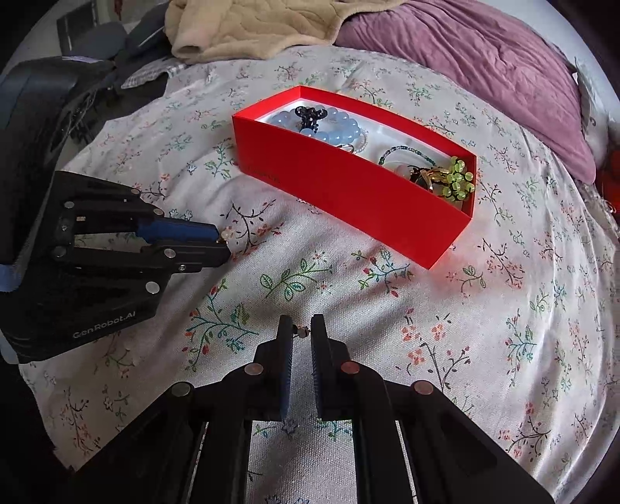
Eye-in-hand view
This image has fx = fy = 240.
Question: How much distance separates the camera from the surface at (135, 415) in centimeters?
Answer: 9.1

Question: Tell which is farther away: the surface at (184, 159) or the surface at (102, 314).
Answer: surface at (184, 159)

Question: The surface at (178, 336) vs the surface at (437, 134), which is nearer the lens?
Answer: surface at (178, 336)

Question: I'd like the distance from the camera to the surface at (396, 94). In centimeters, please.
Answer: 27.9

Question: Where along the depth axis is the surface at (271, 427), counting from the camera in centimeters?
Answer: 10.4

Question: I want to know how far the surface at (437, 134) is from the surface at (271, 427). In centimeters, please.
Answer: 24.1

